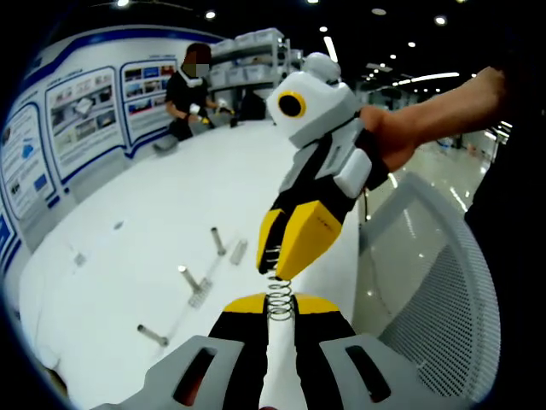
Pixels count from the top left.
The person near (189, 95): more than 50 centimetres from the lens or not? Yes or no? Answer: yes
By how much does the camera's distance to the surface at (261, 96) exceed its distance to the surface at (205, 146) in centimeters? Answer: 122.9
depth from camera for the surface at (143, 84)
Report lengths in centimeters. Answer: 138.7
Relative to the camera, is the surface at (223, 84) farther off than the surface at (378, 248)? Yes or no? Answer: yes
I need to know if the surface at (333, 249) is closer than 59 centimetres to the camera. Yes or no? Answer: yes
